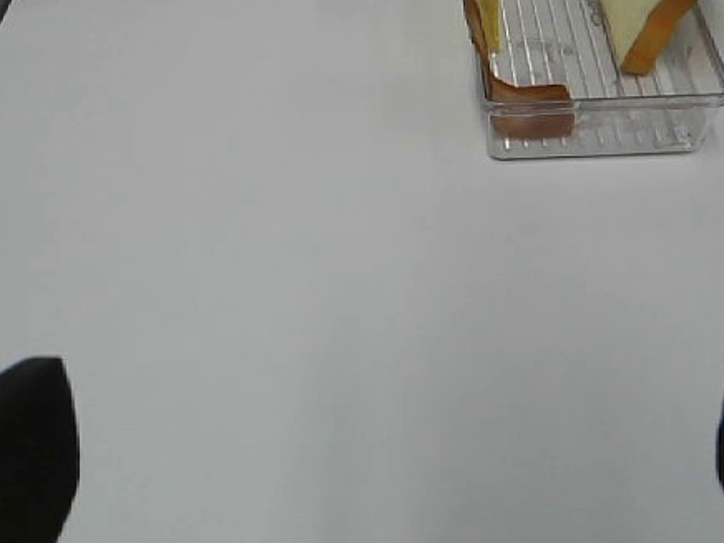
What's the distance from my viewpoint to the spot at pixel column 188, row 185? Roughly is fine.
Around 19 inches
What distance is there between the spot at pixel column 513, row 530 and the spot at pixel column 75, row 258? Roughly is fine.
Around 10 inches
How far from the camera would you say the spot at pixel column 75, row 258 is? Roughly is fine.
Around 18 inches
Let me know the depth of the spot at pixel column 673, row 155. Roughly is fine.
Around 18 inches
How much larger is the depth of the spot at pixel column 264, row 150 than that of the spot at pixel column 513, row 530? Roughly is fine.
Around 5 inches
How far back from the lens is the spot at pixel column 610, row 246? Roughly is fine.
Around 17 inches
